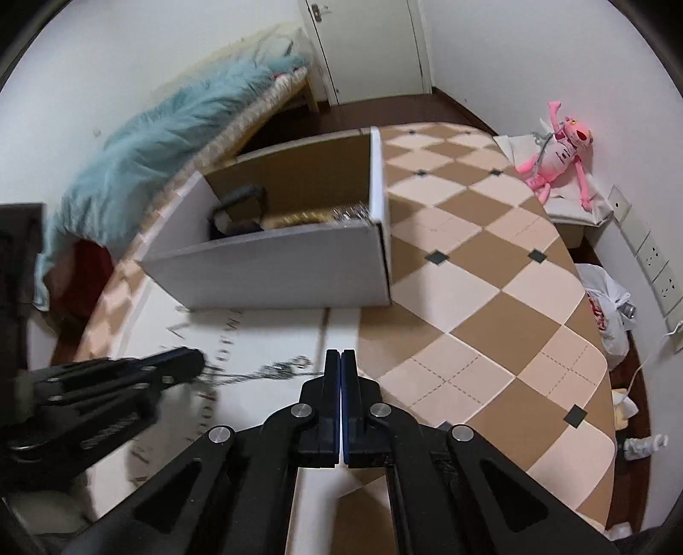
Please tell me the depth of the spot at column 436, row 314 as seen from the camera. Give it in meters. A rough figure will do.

~0.16 meters

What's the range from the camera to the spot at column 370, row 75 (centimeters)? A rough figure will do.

~169 centimeters

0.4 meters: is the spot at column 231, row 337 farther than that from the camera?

no

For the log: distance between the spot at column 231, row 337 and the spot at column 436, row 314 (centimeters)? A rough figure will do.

~15 centimeters

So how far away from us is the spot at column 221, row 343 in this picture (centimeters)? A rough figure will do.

~18 centimeters

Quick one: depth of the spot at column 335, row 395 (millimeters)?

~89 millimeters

